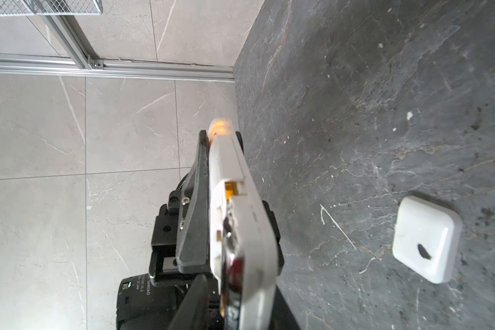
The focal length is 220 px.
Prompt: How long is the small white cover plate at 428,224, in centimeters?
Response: 5.4

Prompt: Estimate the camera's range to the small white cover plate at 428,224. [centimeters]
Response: 16.8

